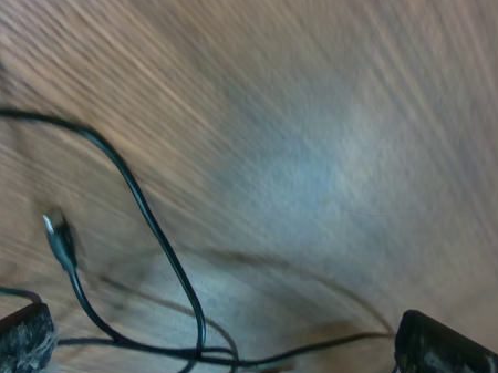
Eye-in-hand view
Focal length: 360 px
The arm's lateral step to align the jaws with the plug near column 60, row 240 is 71 millimeters left.
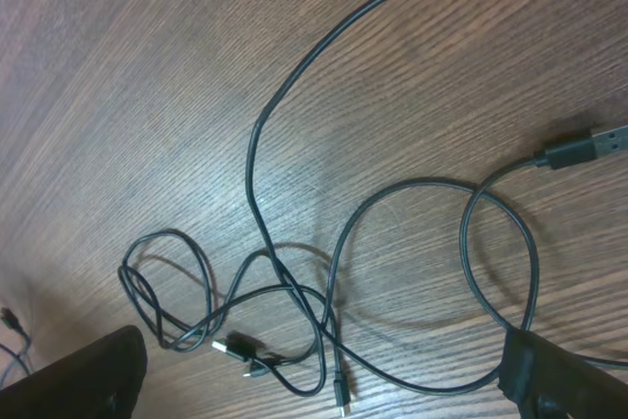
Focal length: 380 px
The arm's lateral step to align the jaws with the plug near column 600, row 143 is 106 millimeters right.
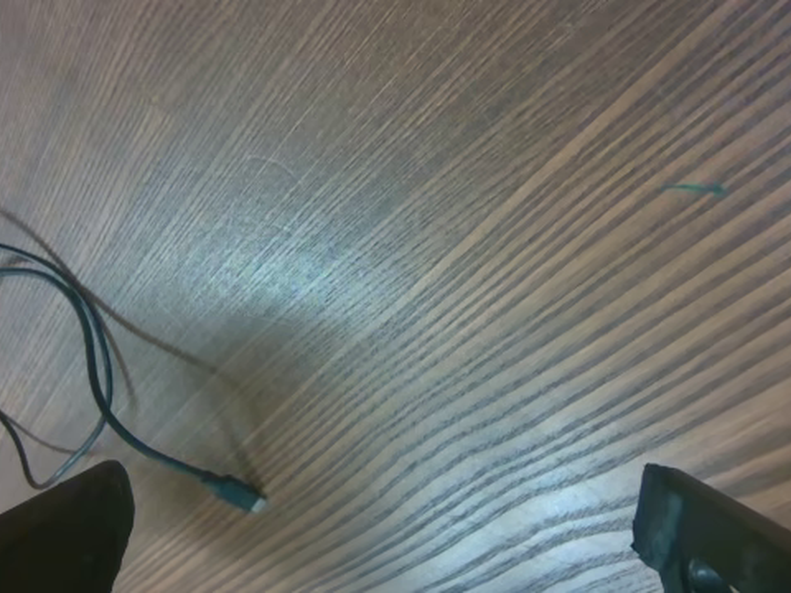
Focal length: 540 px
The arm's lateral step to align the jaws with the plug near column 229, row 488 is 91 millimeters left.
